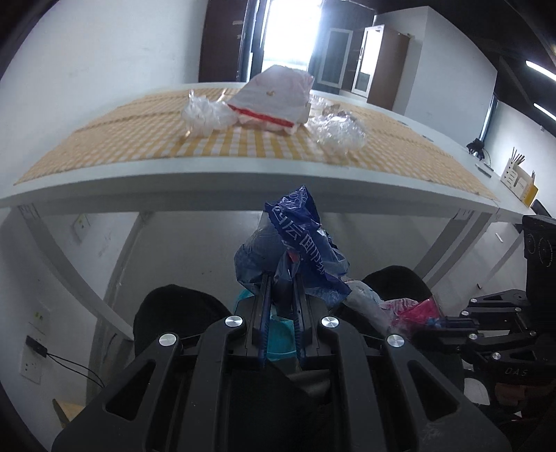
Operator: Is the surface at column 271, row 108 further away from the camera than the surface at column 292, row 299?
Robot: Yes.
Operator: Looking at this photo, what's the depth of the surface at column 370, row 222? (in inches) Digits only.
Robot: 55.7
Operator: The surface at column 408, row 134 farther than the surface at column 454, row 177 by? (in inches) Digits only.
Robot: 9.5
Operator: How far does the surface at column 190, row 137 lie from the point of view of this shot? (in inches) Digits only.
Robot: 10.4
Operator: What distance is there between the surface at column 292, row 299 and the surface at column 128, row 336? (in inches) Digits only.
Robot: 33.4
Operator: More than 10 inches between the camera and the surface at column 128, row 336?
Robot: Yes.
